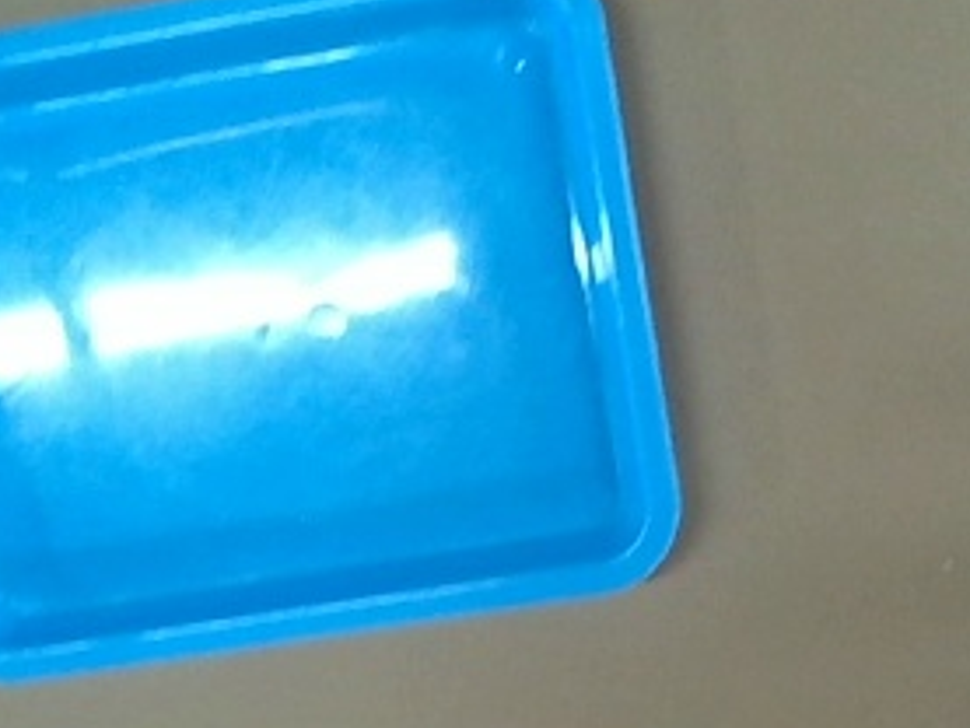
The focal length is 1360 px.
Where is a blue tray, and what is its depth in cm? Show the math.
Position in the image: (243, 295)
Opposite edges: (189, 2), (295, 637)
Span in pixels = √((295 − 189)² + (637 − 2)²) = 644 px
Real span ≈ 26.3 cm
Depth = focal length × real span ÷ span in pixels = 1360 × 26.3 ÷ 644 = 55.5 cm
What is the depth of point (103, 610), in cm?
60.5
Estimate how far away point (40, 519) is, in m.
0.603
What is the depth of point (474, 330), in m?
0.586
